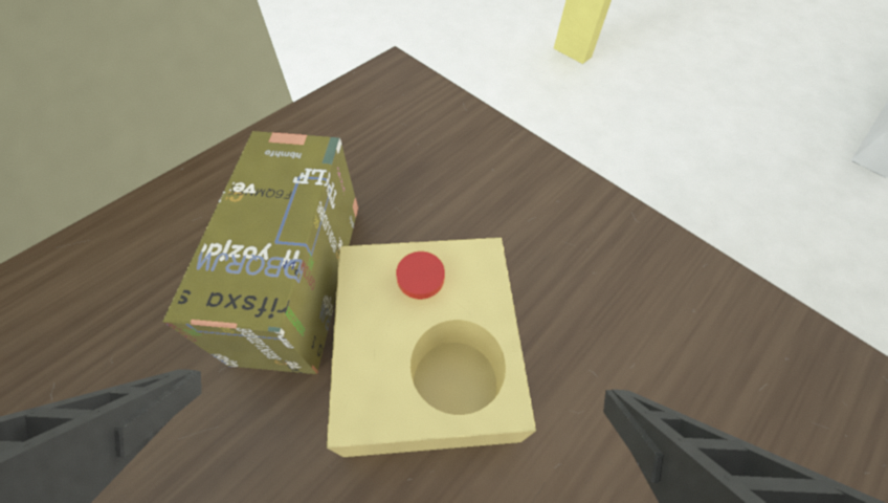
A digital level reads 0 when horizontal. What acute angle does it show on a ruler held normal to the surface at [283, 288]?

90 deg

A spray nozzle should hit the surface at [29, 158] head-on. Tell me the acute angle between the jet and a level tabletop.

0 deg

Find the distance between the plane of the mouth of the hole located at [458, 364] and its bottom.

3 centimeters

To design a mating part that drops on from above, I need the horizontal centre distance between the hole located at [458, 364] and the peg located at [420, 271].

5 centimeters

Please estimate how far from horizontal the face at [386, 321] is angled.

0 deg

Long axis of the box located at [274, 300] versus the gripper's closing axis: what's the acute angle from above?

87 deg

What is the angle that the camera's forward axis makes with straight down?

32 deg

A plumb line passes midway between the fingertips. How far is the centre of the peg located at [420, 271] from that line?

7 centimeters

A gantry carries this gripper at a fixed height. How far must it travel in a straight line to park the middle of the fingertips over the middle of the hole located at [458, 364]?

3 centimeters

